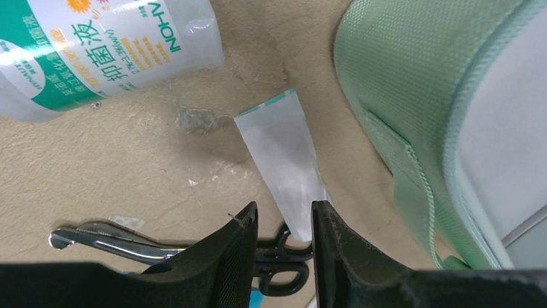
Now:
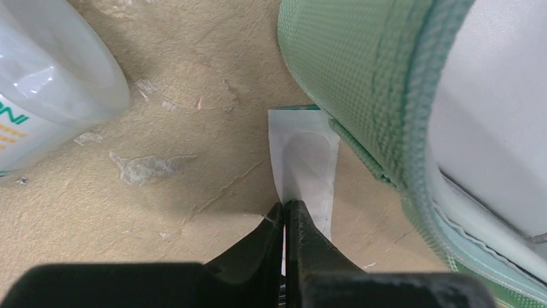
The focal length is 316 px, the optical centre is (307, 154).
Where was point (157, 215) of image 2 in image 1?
[192, 163]
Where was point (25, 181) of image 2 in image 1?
[97, 105]
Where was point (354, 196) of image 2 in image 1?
[350, 185]
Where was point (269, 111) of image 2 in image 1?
[307, 96]
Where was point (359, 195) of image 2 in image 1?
[353, 184]
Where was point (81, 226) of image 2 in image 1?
[126, 157]
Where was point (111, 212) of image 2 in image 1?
[156, 150]
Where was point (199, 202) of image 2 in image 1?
[229, 159]
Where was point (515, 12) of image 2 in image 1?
[499, 67]
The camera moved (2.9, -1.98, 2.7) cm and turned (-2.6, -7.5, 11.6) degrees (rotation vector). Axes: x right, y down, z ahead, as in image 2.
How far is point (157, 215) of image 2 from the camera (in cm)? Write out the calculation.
In image 1: (192, 163)
Lens distortion: small
With the camera's turn undone = (192, 163) rotated by (2.6, 7.5, -11.6) degrees = (239, 167)
Disparity in x = 239 − 157 = 82 px
Pixels from centre = 239 − 307 = -68 px
Depth = (focal length × move right − pixels from centre × move ahead) / disparity = (316 × 2.9 − (-68) × 2.7) / 82 = (916.4 − (-183.6)) / 82 = 1100 / 82 = 13.4 cm
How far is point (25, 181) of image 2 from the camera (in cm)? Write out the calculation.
In image 1: (97, 105)
Lens distortion: small
With the camera's turn undone = (97, 105) rotated by (2.6, 7.5, -11.6) degrees = (145, 131)
Disparity in x = 145 − 25 = 120 px
Pixels from centre = 145 − 307 = -162 px
Depth = (focal length × move right − pixels from centre × move ahead) / disparity = (316 × 2.9 − (-162) × 2.7) / 120 = (916.4 − (-437.4)) / 120 = 1353.8 / 120 = 11.3 cm
